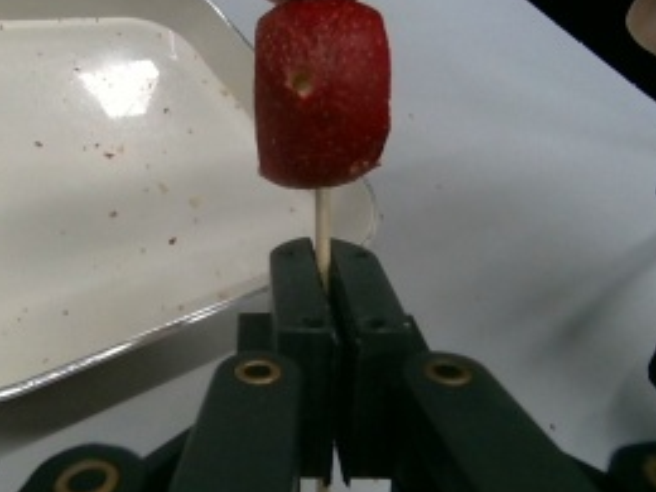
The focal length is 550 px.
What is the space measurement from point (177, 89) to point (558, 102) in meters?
0.25

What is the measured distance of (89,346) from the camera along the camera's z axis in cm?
12.4

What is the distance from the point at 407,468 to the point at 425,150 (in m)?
0.19

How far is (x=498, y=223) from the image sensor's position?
0.24 meters

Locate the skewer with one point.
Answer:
(324, 220)

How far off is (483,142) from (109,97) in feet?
0.58

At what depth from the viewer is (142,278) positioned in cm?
14.2

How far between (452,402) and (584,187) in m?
0.26

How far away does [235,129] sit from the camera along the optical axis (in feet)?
0.65

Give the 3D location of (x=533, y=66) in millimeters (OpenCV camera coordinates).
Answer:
(132, -116, 375)

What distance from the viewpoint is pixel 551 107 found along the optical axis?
0.34 meters

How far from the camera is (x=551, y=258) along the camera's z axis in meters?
0.24

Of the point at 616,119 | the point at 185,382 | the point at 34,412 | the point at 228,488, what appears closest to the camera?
the point at 228,488

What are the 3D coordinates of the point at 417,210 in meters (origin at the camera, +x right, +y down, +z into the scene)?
(0.034, -0.014, 0.220)

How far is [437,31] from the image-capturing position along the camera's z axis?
1.139 ft

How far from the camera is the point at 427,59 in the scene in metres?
0.32

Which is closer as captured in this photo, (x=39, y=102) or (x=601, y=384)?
(x=39, y=102)

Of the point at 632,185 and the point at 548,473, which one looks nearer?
the point at 548,473
